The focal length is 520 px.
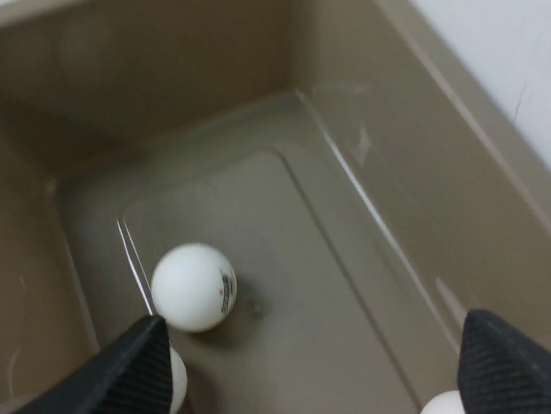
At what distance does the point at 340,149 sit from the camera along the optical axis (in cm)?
31.0

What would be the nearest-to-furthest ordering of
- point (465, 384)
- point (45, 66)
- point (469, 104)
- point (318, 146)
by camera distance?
point (465, 384) → point (469, 104) → point (45, 66) → point (318, 146)

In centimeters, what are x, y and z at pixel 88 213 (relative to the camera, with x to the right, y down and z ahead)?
(-10.2, 0.4, 29.0)

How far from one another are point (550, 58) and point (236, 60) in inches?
6.37

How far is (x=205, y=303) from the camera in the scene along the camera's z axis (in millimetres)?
232

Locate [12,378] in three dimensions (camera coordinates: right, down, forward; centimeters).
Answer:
(-9.2, 6.0, 18.8)

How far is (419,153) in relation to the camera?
24.4 cm

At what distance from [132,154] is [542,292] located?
8.89 inches

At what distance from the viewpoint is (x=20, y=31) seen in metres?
0.236

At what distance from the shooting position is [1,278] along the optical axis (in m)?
0.212

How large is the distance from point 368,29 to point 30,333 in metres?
0.198

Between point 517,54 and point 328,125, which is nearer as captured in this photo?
point 517,54

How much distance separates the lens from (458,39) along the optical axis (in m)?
0.240

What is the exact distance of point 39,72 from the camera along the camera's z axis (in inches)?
9.99

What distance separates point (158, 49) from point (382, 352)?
0.624 feet

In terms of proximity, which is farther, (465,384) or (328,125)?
(328,125)

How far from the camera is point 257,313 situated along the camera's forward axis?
266mm

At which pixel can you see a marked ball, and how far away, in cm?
(193, 286), 23.2 cm
